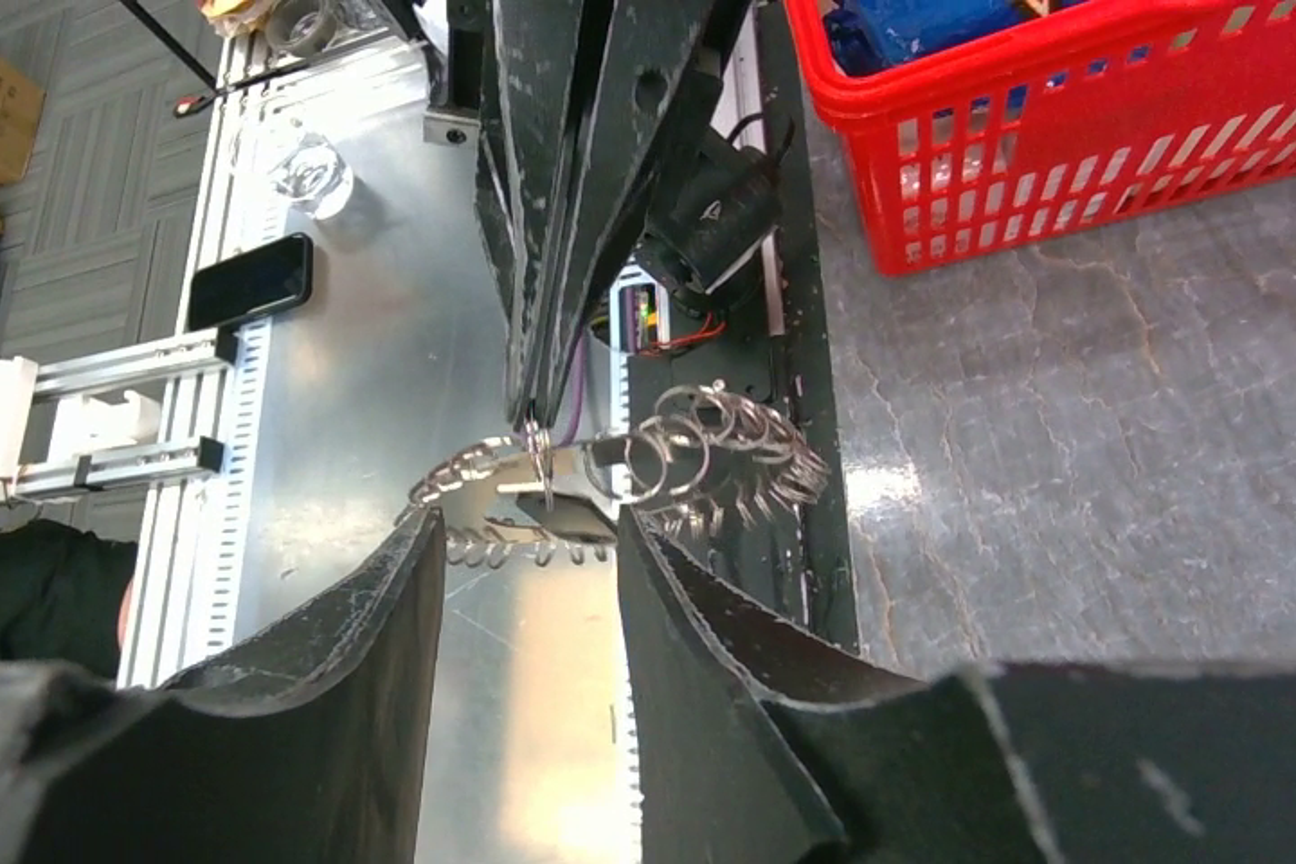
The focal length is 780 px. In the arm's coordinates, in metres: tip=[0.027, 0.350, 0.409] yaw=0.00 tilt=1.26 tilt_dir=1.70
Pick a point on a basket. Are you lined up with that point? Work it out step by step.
Basket: pixel (1113, 112)
Where the gripper would land, going straight down: (760, 658)
Offset right in the picture ≈ 0.206 m
Offset up in the picture ≈ 0.232 m
Picture right, in the arm's axes = (cos(yaw), sin(yaw)) = (cos(0.00), sin(0.00)) = (1.000, 0.000)
Picture up, in the arm's axes = (-sin(yaw), cos(yaw)) = (0.000, 1.000)
Move = offset right × picture right + offset up × picture up = 0.206 × (1.000, 0.000) + 0.232 × (0.000, 1.000) = (0.206, 0.232) m
New position = tip + move = (0.027, 0.350) + (0.206, 0.232) = (0.233, 0.582) m
Length of the move = √(0.206² + 0.232²) = 0.310 m
Lined up (within 0.02 m)? 0.310 ≥ 0.02, so no
